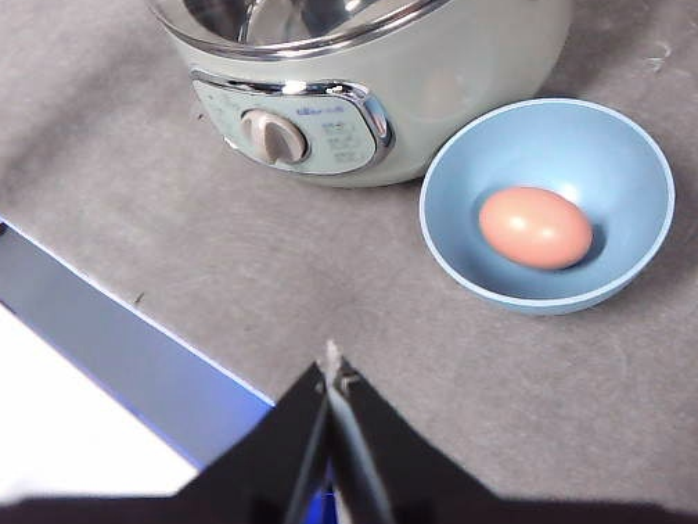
Of point (68, 348) and point (305, 459), the one sitting further away is point (68, 348).
The range from the camera to point (456, 363) is 34.4 cm.
The camera depth at point (486, 168) is 36.2 cm.
In this image, the depth of point (243, 361) is roughly 38.1 cm.
